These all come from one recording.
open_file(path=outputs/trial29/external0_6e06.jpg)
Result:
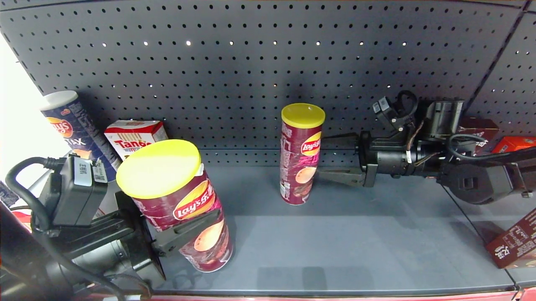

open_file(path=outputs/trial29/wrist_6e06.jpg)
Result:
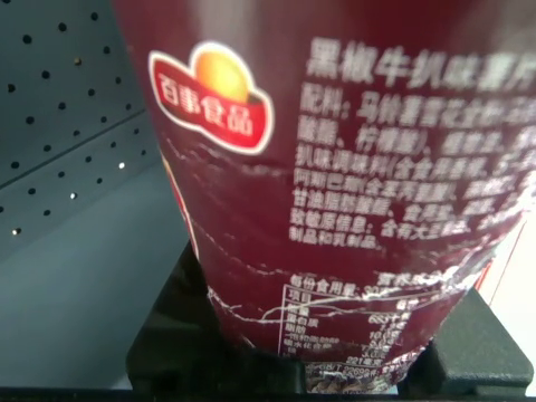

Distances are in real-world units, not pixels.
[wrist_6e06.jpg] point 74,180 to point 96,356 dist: 195 millimeters
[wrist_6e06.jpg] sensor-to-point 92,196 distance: 306 millimeters
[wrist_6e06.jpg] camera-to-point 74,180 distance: 289 millimeters
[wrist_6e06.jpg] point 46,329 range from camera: 314 millimeters
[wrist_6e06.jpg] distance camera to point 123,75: 290 millimeters
